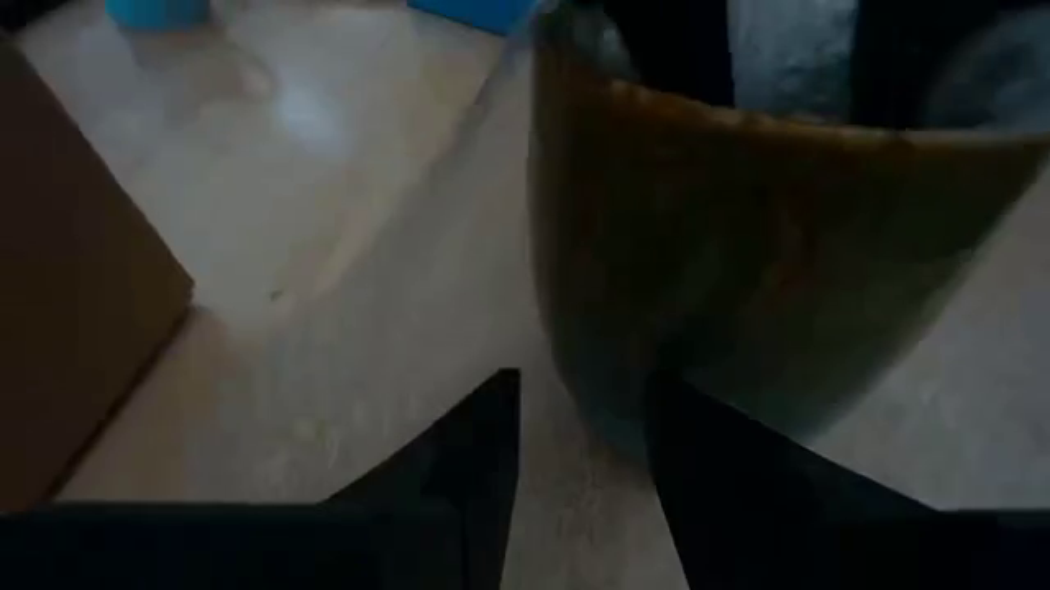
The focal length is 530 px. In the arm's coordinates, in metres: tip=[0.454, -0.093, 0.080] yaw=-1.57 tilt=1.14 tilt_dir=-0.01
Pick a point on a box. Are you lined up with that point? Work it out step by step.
Box: pixel (95, 285)
Spot straight below the gripper: (560, 524)
Gap right in the picture ≈ -0.150 m
Gap up in the picture ≈ 0.059 m
Picture right, in the arm's axes = (cos(yaw), sin(yaw)) = (cos(-1.57), sin(-1.57)) = (0.001, -1.000)
Picture up, in the arm's axes = (-sin(yaw), cos(yaw)) = (1.000, 0.001)
Move = gap right × picture right + gap up × picture up = -0.150 × (0.001, -1.000) + 0.059 × (1.000, 0.001) = (0.059, 0.150) m
Goal = tip + move = (0.454, -0.093) + (0.059, 0.150) = (0.513, 0.057) m
Distance to move = √(0.059² + 0.150²) = 0.161 m
Lined up (within 0.02 m)? 0.161 ≥ 0.02, so no
